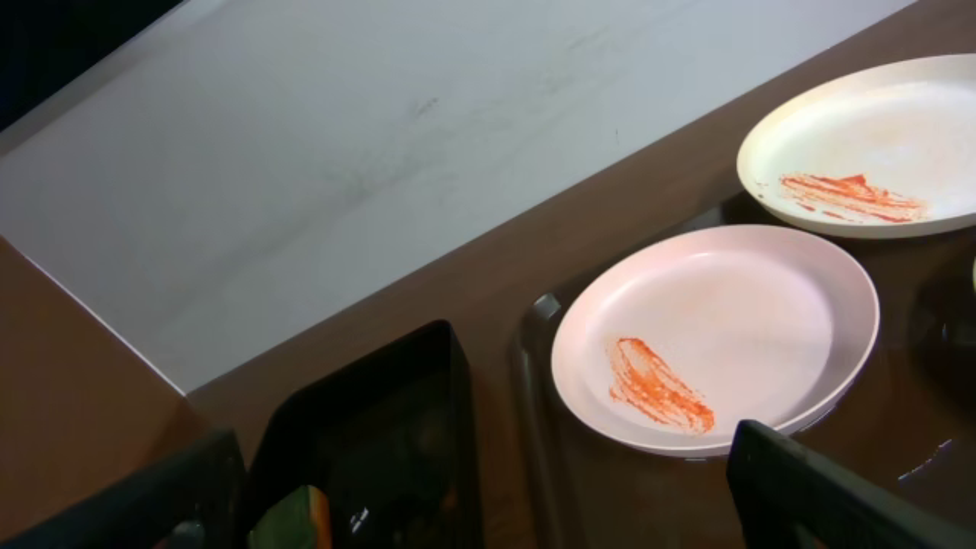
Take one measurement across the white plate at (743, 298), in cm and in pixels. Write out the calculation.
Real span: about 18.6 cm
Edge pixels: (558, 390), (874, 290)
Span in pixels = sqrt((874 - 558)^2 + (390 - 290)^2) = 331 px
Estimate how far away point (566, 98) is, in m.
0.565
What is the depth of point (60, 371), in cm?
59.8
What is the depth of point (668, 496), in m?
0.250
